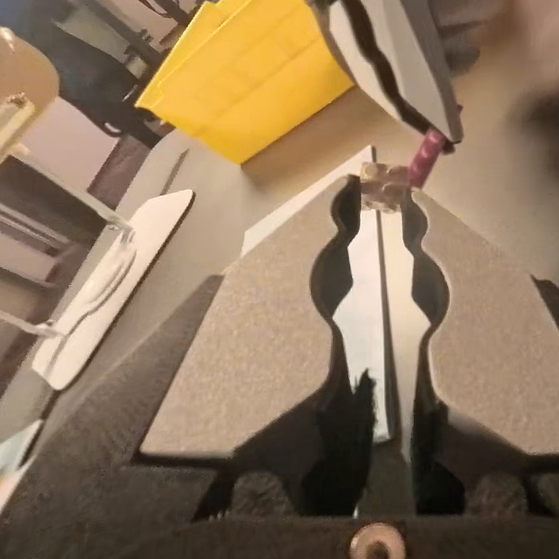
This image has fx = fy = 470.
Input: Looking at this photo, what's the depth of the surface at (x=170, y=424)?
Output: 75 mm
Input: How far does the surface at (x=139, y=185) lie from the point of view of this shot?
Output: 746 mm
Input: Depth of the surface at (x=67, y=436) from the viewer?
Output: 77 mm
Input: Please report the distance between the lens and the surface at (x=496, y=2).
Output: 164 mm
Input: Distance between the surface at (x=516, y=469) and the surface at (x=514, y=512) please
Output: 7 mm
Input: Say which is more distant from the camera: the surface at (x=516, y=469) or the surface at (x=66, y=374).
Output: The surface at (x=66, y=374)
